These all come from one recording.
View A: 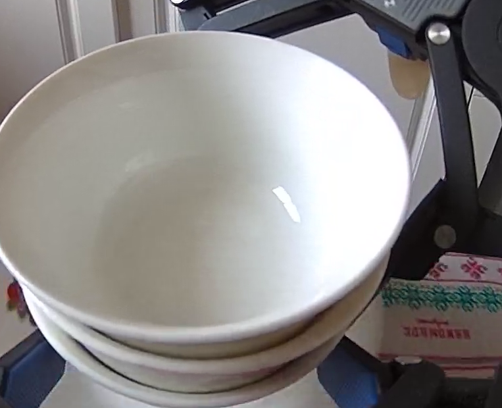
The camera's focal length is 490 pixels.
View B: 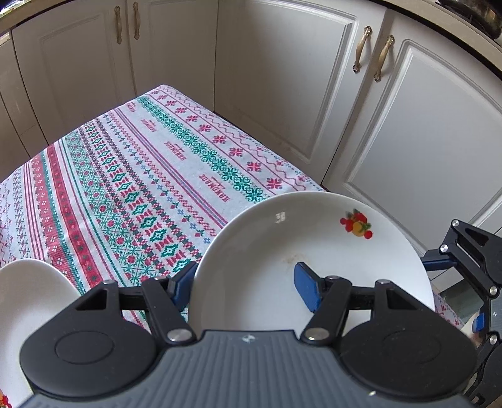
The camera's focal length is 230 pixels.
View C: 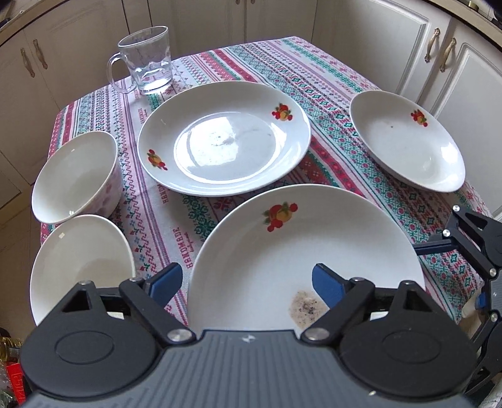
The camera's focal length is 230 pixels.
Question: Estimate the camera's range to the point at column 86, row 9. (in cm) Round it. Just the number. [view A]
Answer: 69

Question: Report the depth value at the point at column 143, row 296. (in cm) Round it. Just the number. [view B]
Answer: 9

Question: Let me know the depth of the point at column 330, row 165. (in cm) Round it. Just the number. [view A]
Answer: 15

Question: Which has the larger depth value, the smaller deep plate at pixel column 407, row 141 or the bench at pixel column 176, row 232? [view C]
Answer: smaller deep plate

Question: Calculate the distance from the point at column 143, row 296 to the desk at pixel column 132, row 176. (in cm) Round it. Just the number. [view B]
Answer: 17

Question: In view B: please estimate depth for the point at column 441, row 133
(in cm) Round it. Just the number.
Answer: 42

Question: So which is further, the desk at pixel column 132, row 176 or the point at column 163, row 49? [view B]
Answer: point at column 163, row 49

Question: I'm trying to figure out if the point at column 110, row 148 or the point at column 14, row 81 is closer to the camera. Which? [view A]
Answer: point at column 110, row 148

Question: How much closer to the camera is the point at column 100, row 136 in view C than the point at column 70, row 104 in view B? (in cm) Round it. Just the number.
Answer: 35

